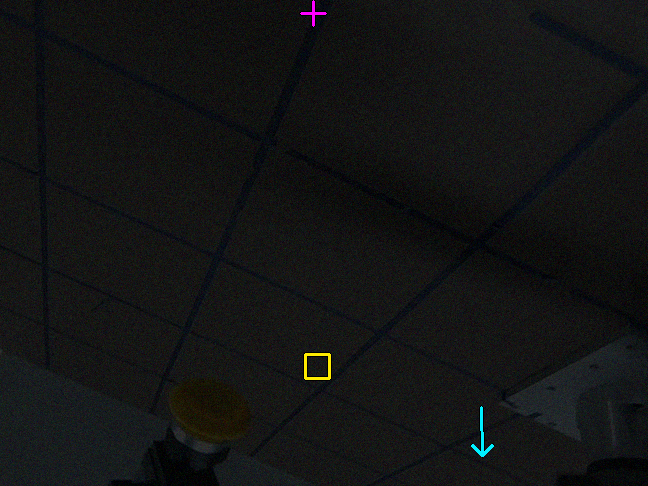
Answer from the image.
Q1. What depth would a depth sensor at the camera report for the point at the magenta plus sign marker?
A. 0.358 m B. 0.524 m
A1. B

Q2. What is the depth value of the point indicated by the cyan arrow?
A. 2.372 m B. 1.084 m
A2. B

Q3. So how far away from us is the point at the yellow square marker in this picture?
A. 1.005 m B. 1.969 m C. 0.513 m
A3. A

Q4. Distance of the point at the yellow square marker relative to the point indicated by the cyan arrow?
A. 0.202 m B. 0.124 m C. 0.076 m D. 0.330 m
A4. D

